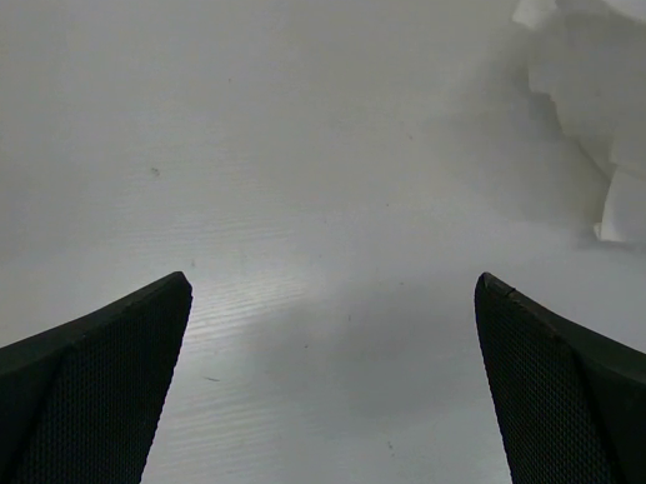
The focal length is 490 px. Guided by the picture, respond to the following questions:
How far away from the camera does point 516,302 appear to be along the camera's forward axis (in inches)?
4.51

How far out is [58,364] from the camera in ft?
0.281

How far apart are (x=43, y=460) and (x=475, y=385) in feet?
1.180

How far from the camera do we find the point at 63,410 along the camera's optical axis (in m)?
0.087

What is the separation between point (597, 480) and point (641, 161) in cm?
34.5

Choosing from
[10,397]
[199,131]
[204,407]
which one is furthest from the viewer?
[199,131]

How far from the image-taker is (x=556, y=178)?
42.4 centimetres

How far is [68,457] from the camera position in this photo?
0.292ft

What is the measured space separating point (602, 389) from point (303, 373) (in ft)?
1.071

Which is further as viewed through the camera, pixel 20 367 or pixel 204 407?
pixel 204 407

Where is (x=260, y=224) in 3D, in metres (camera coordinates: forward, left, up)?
(0.399, 0.050, 0.014)

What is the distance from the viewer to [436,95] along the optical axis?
42.9cm

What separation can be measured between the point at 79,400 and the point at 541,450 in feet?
0.290

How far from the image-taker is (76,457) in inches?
3.61

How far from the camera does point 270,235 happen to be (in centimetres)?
39.8

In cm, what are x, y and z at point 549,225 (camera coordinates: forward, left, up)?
(41.6, -19.7, 1.4)

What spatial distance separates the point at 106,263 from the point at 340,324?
0.613 feet

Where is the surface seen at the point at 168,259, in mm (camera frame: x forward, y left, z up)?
(390, 120, -13)

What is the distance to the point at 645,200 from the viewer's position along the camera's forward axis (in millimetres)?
354

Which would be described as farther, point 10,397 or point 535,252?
point 535,252

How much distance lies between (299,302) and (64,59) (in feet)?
0.915

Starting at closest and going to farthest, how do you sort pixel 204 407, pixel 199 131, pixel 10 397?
pixel 10 397
pixel 204 407
pixel 199 131

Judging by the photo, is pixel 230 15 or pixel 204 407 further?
pixel 230 15
